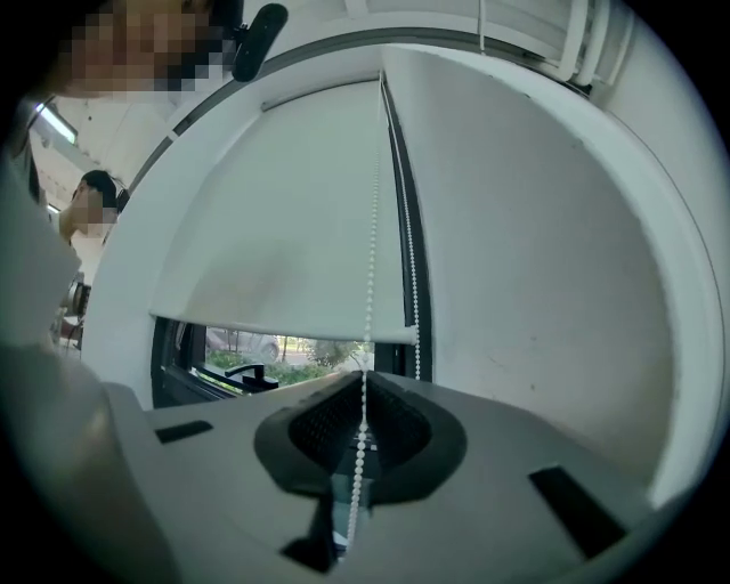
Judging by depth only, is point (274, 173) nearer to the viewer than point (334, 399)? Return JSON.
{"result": false}
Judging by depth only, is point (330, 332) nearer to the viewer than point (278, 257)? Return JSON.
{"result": true}
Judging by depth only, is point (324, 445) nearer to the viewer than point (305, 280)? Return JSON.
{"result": true}
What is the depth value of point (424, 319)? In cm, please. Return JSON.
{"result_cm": 22.5}
